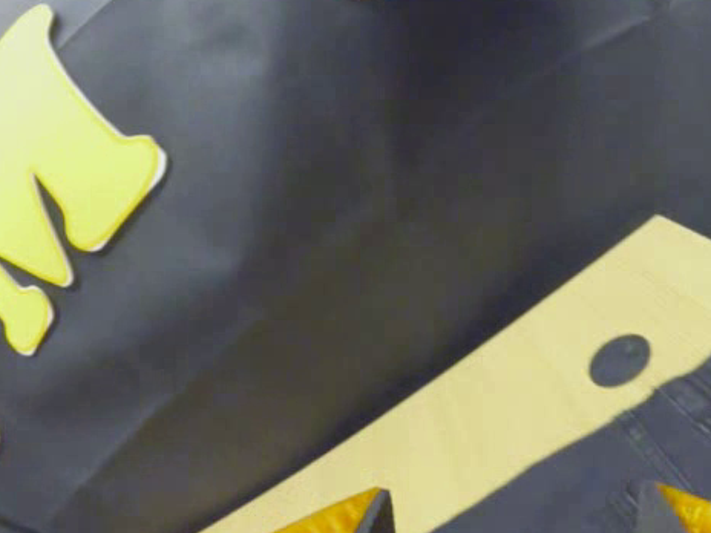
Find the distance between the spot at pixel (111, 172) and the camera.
About 16.9 inches
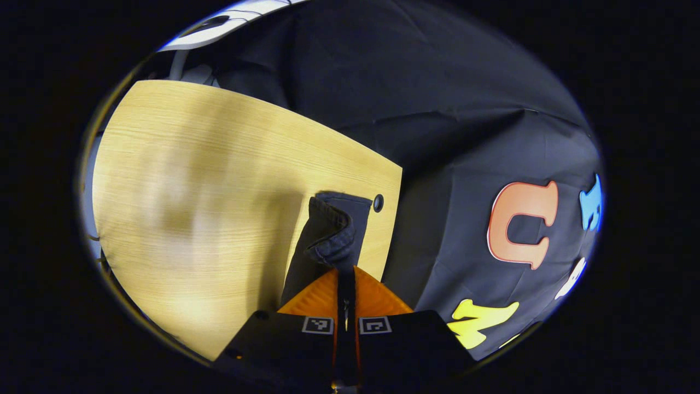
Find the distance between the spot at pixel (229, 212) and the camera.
About 8.0 inches
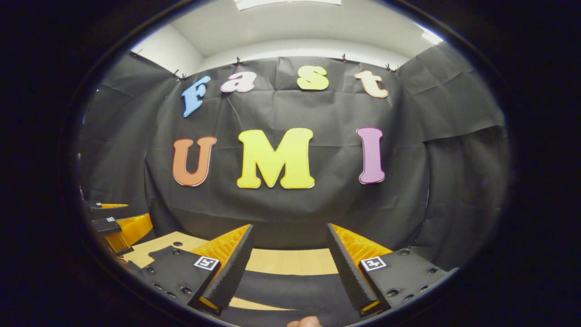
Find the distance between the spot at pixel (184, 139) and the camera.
About 23.1 inches
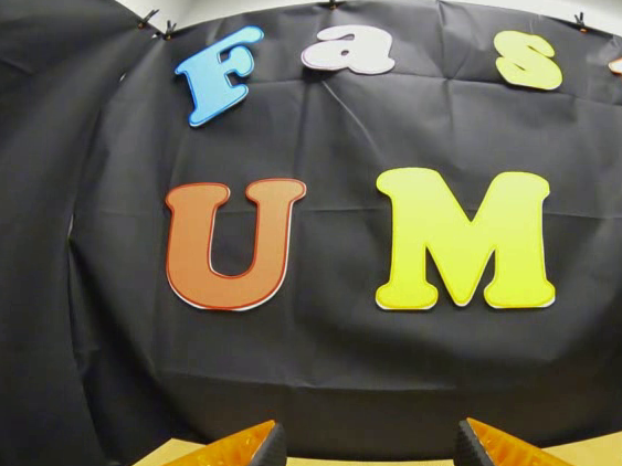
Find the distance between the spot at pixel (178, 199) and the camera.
About 28.6 inches
